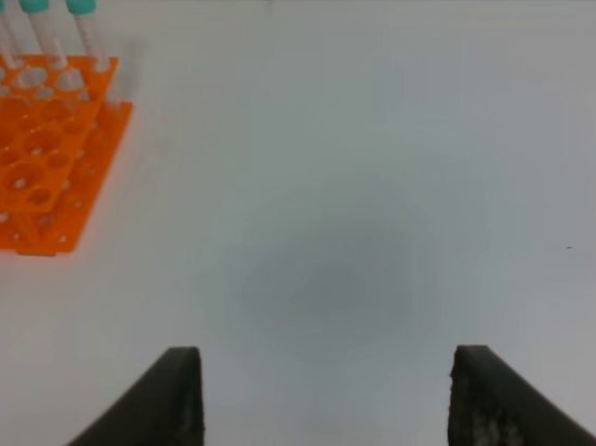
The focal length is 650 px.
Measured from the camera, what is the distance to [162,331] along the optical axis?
0.425 m

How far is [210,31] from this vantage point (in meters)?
0.662

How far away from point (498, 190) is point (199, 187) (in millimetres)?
232

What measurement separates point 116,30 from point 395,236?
38.3cm

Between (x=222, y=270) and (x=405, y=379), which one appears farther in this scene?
(x=222, y=270)

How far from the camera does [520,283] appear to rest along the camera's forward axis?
43.9cm

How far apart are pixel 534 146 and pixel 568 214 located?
77 mm

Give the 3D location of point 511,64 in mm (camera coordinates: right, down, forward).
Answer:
(199, -148, 609)

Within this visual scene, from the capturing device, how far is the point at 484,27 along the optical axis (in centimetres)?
65.3

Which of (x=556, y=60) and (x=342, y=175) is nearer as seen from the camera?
(x=342, y=175)

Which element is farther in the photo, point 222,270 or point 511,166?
point 511,166

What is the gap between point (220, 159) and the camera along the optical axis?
535 millimetres

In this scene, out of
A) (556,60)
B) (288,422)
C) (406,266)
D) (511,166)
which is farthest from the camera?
(556,60)

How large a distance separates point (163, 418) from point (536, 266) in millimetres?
401

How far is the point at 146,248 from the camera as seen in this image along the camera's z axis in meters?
0.473

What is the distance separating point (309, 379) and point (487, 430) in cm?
30.7

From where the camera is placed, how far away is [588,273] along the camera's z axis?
1.453 feet

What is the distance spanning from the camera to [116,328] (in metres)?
0.428

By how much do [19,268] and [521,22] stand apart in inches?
20.38

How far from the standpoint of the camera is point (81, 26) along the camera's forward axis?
500 millimetres

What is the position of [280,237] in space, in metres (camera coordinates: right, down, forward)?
(-0.013, 0.011, 0.475)

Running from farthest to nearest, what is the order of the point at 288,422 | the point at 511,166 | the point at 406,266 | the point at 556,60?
the point at 556,60, the point at 511,166, the point at 406,266, the point at 288,422

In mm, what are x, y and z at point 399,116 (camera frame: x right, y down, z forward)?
(88, -93, 564)
